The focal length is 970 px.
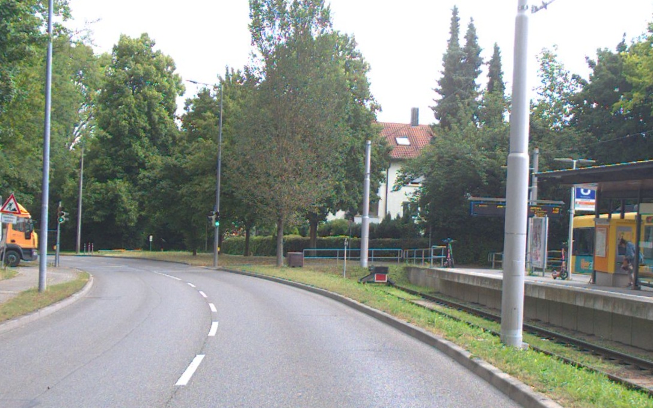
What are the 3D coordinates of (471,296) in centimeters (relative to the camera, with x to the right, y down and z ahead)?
(565, 342, 3764)

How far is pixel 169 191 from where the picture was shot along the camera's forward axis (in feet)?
214

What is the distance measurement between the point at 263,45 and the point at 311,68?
2549 millimetres

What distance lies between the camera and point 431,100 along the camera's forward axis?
6778cm

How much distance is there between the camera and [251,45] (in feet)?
158

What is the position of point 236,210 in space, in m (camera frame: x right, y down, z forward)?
(-5.53, 0.39, 59.85)

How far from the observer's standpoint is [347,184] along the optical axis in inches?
2310

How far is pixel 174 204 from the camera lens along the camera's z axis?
220ft

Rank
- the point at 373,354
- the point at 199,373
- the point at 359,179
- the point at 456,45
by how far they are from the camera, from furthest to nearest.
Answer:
the point at 456,45 → the point at 359,179 → the point at 373,354 → the point at 199,373

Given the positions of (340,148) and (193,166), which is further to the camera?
(193,166)

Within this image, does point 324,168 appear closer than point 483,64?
Yes

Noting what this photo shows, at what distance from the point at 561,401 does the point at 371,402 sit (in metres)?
1.86

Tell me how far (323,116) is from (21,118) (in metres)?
24.4

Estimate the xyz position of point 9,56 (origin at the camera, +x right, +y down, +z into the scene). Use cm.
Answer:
(-673, -299, 2078)

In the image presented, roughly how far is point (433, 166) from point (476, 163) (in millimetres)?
3839

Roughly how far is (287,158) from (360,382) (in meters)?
39.0

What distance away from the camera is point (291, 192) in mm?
48966

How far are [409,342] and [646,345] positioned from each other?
310 inches

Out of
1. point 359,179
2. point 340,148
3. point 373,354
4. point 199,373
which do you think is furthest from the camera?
point 359,179

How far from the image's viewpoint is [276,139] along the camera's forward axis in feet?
159

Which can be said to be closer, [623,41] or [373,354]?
[373,354]

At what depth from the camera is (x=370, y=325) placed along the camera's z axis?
18.9 meters

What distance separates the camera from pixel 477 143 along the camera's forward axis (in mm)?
58581
